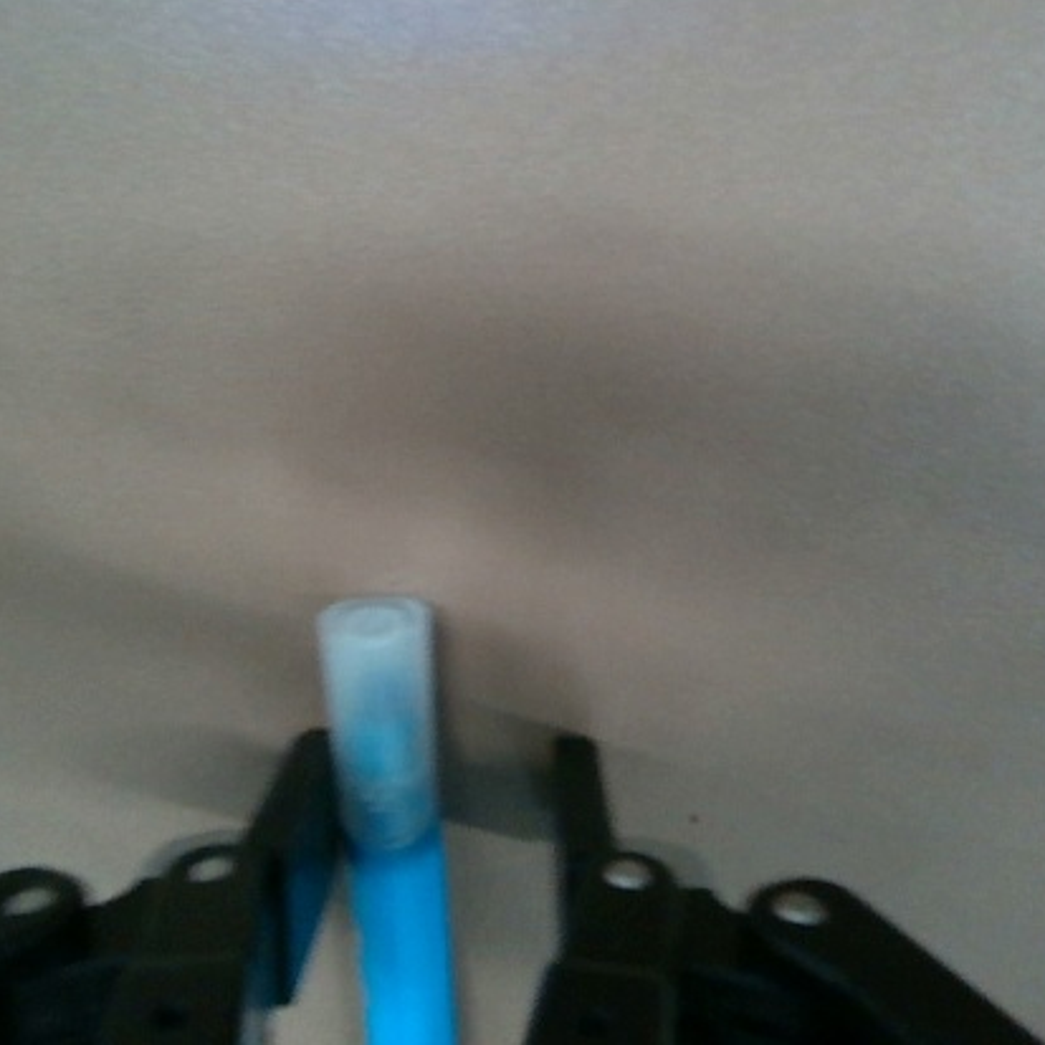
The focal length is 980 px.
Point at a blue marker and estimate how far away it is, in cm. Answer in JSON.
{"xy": [373, 638], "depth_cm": 13.4}
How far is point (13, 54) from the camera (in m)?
0.12
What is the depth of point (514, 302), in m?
0.13
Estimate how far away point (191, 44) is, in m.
0.12
